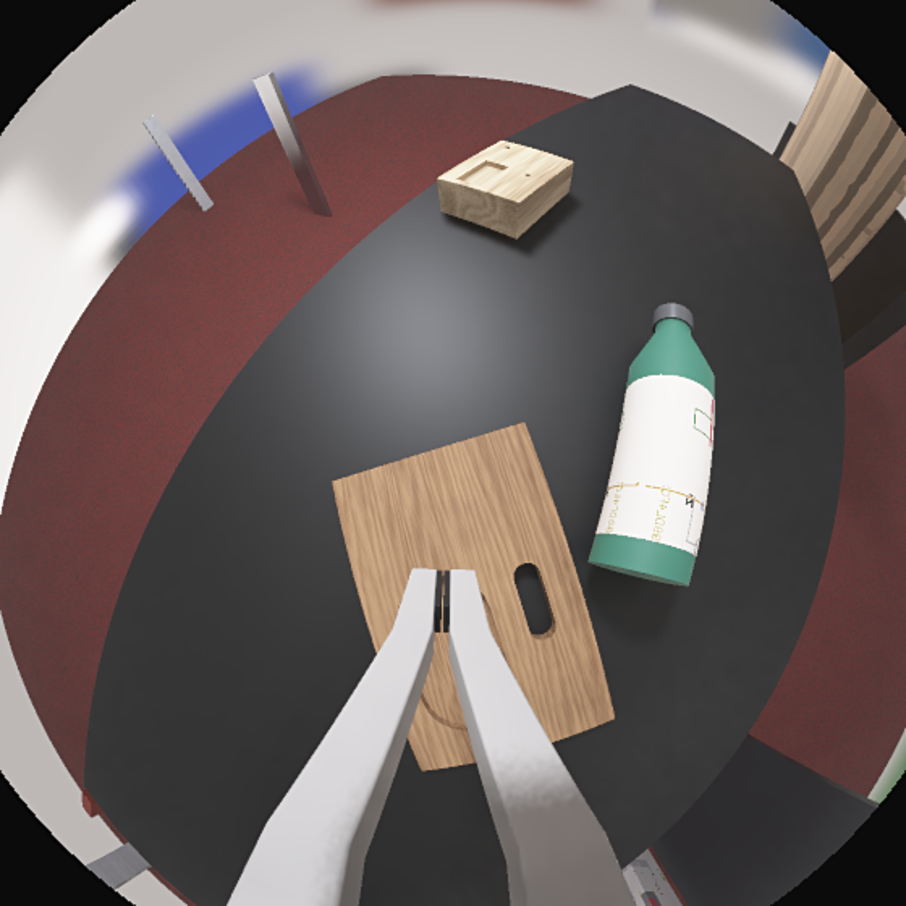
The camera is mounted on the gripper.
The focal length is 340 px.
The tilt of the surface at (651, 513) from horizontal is 28 degrees.
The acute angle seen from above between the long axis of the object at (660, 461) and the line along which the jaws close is 72 degrees.
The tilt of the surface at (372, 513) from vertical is 90 degrees.
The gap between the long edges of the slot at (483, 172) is 26 mm.
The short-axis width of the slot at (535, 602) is 15 mm.
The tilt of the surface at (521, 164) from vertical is 90 degrees.
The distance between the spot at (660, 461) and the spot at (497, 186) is 252 mm.
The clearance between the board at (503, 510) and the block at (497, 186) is 180 mm.
